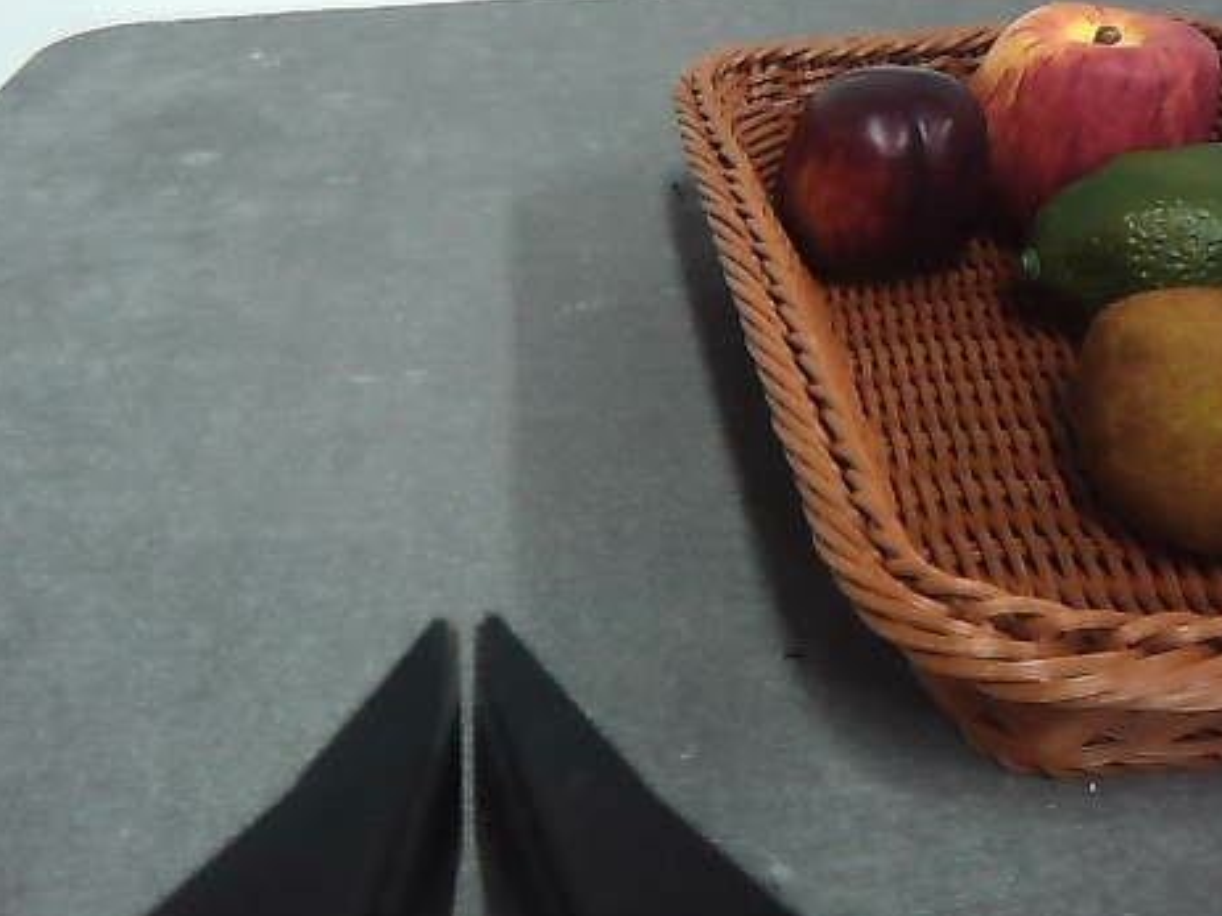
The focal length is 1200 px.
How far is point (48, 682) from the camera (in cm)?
28.0
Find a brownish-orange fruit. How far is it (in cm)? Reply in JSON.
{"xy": [1189, 418], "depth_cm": 25.3}
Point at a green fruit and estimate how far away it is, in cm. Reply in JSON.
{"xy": [1175, 217], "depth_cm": 31.2}
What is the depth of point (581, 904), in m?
0.07
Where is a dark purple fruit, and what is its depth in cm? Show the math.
Location: (885, 167)
Edge pixels: (864, 70), (903, 275)
Size in pixels = √((903 - 864)² + (275 - 70)²) = 209 px
Actual size ≈ 6.4 cm
Distance = focal length · actual size / size in pixels = 1200 · 6.4 / 209 = 36.7 cm
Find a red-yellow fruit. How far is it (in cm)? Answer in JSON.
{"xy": [1096, 101], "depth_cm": 34.8}
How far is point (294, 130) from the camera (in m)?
0.56
